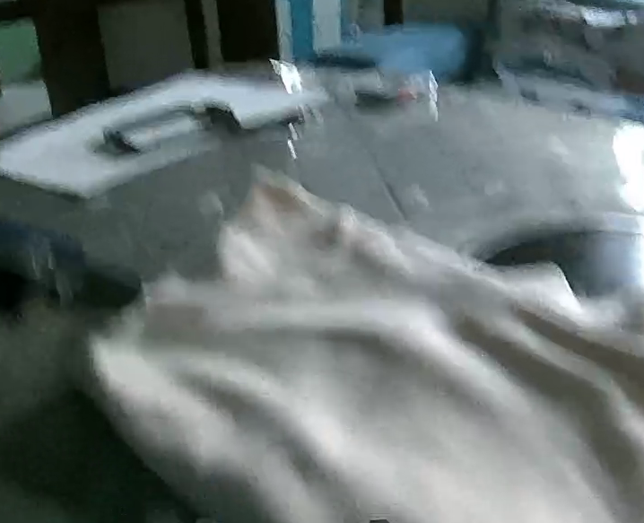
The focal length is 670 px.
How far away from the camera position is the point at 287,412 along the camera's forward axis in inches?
8.36

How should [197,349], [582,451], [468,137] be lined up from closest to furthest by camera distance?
[582,451] → [197,349] → [468,137]

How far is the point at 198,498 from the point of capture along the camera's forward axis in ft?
0.642

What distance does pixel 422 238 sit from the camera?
0.375m

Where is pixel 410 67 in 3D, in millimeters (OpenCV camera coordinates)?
(216, -479, 1588)

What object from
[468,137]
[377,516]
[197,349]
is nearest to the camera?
[377,516]

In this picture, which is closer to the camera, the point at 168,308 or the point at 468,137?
the point at 168,308

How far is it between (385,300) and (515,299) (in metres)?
0.053

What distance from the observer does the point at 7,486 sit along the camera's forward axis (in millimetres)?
217

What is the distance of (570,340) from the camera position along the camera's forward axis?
23.7 cm

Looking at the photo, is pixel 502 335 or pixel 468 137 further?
pixel 468 137

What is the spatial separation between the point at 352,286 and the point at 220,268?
2.31 inches

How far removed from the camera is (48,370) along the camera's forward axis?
0.911 ft

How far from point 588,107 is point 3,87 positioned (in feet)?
11.860

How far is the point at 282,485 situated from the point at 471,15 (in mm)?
2098

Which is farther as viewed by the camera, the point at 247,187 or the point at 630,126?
the point at 630,126

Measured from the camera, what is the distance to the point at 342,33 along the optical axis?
3.651 meters

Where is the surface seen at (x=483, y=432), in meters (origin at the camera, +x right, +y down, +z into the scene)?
(0.053, 0.054, 0.208)

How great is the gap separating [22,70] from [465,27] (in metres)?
3.023

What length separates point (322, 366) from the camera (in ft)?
0.783

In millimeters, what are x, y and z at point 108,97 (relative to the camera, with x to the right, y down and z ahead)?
(-1042, -843, 3151)

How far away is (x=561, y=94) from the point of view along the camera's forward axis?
161.5 centimetres

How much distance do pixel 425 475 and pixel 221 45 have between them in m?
2.751
